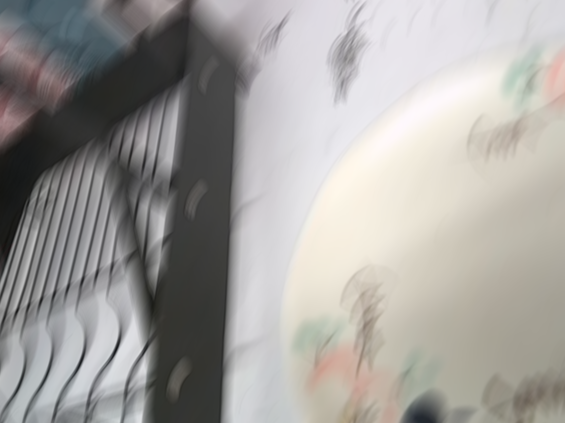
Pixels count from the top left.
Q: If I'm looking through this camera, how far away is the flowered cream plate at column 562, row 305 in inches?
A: Its depth is about 7.6 inches.
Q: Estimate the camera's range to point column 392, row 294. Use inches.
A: That's 9.4 inches.
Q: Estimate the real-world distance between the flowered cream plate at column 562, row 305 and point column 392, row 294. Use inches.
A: About 2.8 inches apart.
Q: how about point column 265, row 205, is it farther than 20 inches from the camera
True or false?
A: False
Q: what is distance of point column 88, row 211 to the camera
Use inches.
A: Point column 88, row 211 sits about 17.1 inches away.
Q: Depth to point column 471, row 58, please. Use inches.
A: 11.1 inches from the camera.
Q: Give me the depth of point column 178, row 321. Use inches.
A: Estimated at 9.6 inches.
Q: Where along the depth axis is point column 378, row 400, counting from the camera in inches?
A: Its depth is about 8.6 inches.
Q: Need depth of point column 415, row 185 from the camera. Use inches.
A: I'd estimate 10.0 inches.
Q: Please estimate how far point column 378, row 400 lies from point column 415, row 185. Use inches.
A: The distance is about 3.8 inches.
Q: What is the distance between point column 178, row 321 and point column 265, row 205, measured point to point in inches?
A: I'd say 4.4 inches.
